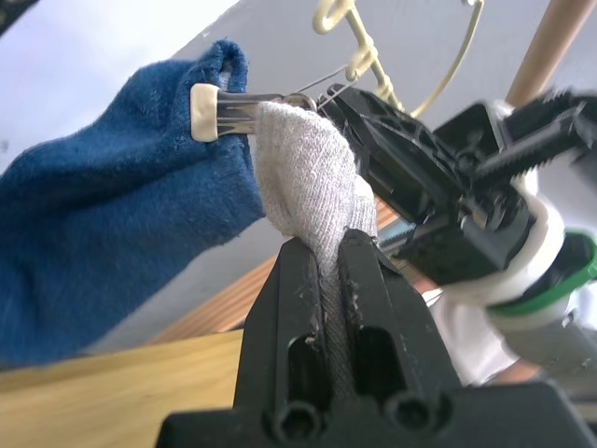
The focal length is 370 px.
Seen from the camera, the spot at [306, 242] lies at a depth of 86 millimeters.
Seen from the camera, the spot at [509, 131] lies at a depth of 159 millimeters.
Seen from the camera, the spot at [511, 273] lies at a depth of 143 millimeters.
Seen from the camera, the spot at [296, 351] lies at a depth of 61 millimeters.
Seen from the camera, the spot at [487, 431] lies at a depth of 44 millimeters.
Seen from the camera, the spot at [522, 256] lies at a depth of 143 millimeters.
